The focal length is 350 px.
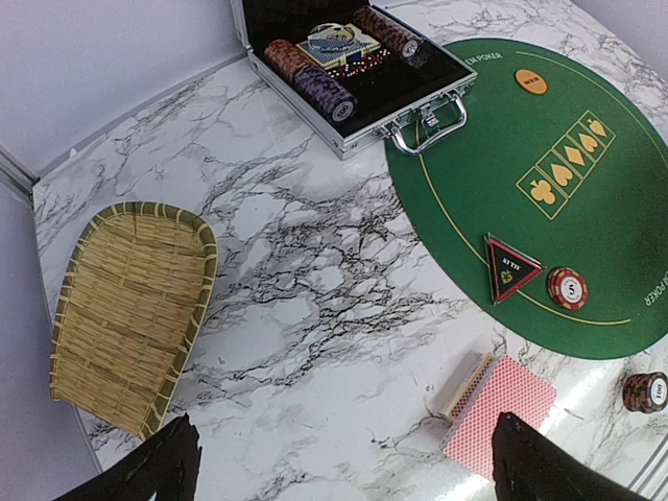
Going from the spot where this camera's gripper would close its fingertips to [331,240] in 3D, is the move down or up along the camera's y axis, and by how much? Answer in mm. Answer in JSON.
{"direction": "up", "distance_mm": 69}

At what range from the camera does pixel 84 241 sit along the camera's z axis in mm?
291

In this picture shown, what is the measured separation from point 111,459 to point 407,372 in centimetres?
29.5

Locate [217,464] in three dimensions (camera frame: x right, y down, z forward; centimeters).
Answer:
(-10.5, 17.7, 25.3)

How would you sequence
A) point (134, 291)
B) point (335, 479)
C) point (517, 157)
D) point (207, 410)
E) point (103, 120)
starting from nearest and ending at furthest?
point (335, 479), point (207, 410), point (134, 291), point (517, 157), point (103, 120)

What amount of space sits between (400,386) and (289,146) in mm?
265

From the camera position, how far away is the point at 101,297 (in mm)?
293

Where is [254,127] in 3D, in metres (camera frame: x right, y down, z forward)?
(-0.099, -0.148, 0.377)

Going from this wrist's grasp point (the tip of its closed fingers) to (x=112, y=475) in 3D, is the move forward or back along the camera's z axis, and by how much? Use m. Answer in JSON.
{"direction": "back", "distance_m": 0.036}

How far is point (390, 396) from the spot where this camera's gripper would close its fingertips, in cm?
19.7

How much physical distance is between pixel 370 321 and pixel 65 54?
0.464 m

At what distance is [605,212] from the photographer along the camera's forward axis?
334 millimetres

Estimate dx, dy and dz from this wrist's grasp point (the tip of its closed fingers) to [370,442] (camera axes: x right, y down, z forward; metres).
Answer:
(0.023, 0.098, 0.169)

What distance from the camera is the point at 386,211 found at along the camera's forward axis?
33.6 cm

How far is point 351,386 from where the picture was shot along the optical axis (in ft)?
0.913

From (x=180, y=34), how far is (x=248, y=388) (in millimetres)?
432

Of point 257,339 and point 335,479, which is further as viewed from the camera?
point 257,339

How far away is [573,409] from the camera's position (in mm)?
261

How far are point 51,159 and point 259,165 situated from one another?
0.348m

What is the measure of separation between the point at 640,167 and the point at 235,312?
54.9 cm

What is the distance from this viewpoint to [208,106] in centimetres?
39.3

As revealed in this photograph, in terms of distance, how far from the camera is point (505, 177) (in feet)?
1.142

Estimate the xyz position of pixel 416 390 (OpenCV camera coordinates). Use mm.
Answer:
(64, 112, 276)

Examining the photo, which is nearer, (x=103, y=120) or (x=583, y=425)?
(x=583, y=425)

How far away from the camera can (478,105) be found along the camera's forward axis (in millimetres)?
388

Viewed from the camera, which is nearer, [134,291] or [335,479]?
[335,479]

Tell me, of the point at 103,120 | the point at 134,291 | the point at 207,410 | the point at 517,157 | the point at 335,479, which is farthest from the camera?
the point at 103,120
